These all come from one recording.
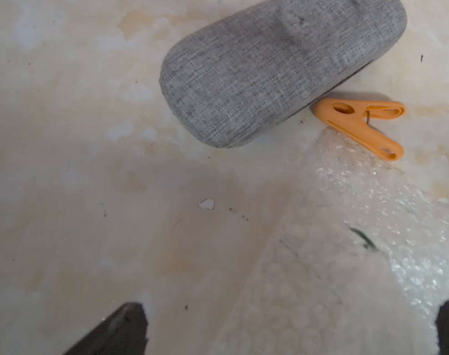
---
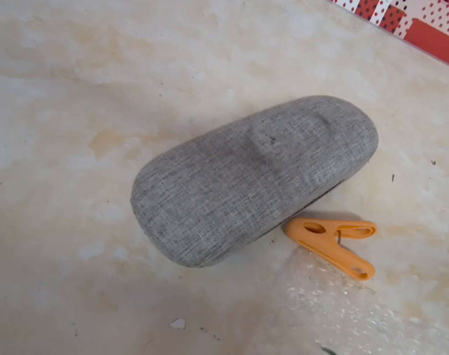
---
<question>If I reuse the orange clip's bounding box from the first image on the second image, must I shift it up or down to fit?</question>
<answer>Down.</answer>
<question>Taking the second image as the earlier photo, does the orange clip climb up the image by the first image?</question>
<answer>Yes.</answer>
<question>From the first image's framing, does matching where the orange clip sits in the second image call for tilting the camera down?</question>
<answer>No.</answer>
